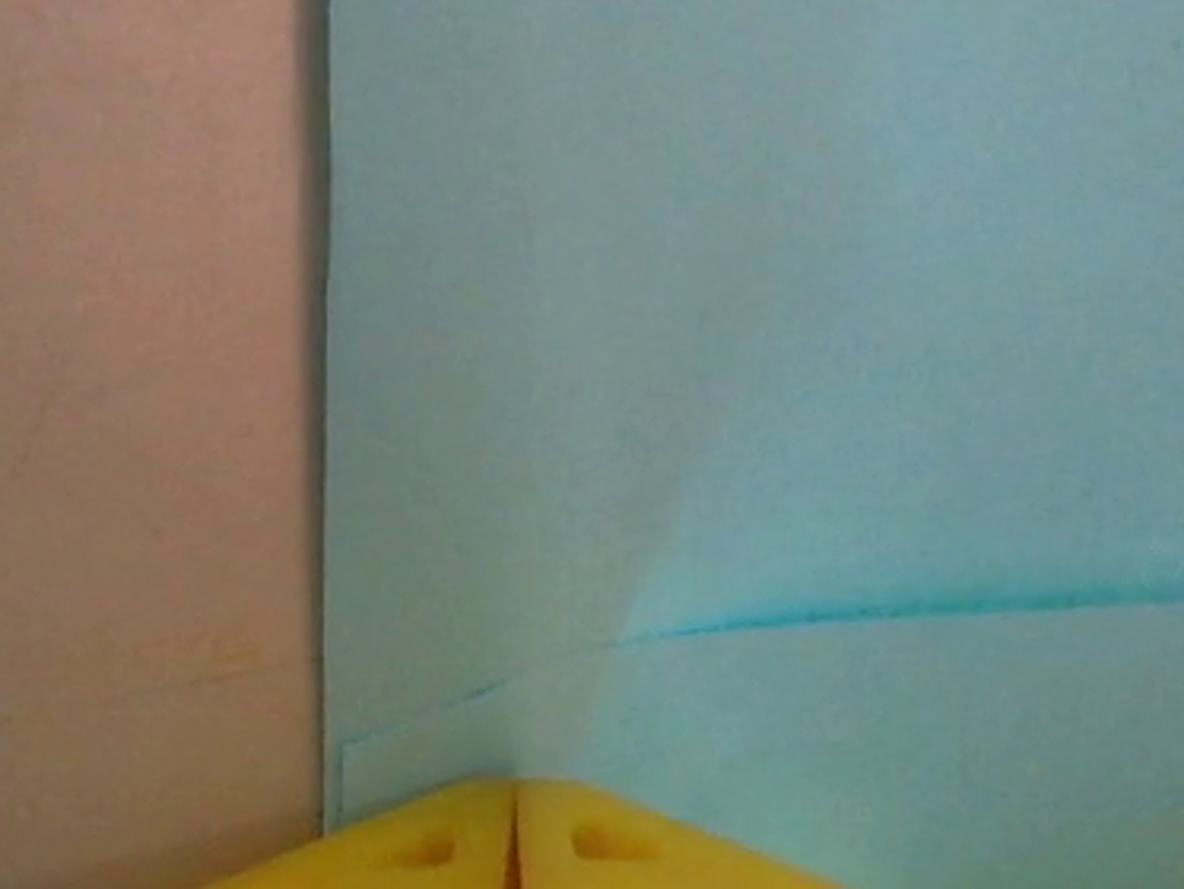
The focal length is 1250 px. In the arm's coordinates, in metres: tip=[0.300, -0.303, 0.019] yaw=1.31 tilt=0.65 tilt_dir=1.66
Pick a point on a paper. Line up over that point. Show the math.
Paper: pixel (893, 160)
Going straight down, the gripper lands at: (508, 841)
Offset right in the picture ≈ 0.037 m
Offset up in the picture ≈ 0.048 m
Picture right, in the arm's axes = (cos(yaw), sin(yaw)) = (cos(1.31), sin(1.31)) = (0.258, 0.966)
Picture up, in the arm's axes = (-sin(yaw), cos(yaw)) = (-0.966, 0.258)
Move = offset right × picture right + offset up × picture up = 0.037 × (0.258, 0.966) + 0.048 × (-0.966, 0.258) = (-0.037, 0.048) m
Target = tip + move = (0.300, -0.303) + (-0.037, 0.048) = (0.263, -0.255) m
Distance to move = √((-0.037)² + 0.048²) = 0.061 m
Lined up before the move (within 0.02 m)? 0.061 ≥ 0.02, so no
